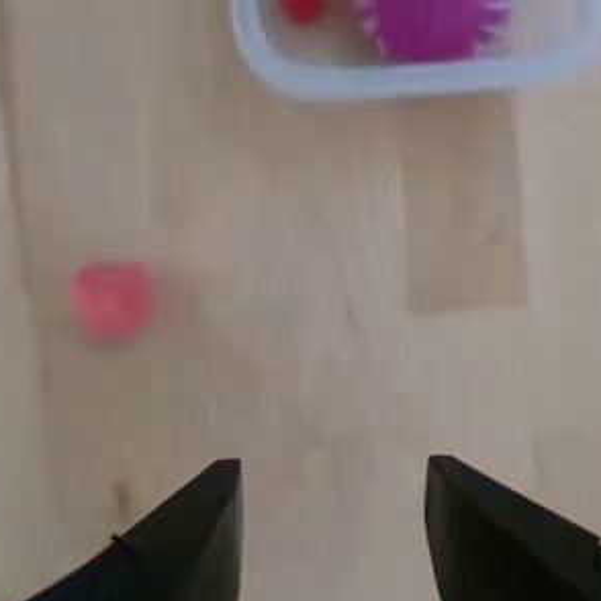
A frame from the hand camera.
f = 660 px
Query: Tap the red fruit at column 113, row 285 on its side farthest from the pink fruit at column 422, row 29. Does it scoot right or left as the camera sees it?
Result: right
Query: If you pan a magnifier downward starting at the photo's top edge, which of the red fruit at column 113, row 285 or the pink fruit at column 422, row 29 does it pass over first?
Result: the pink fruit
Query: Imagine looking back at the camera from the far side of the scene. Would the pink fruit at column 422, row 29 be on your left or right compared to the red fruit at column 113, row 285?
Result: left
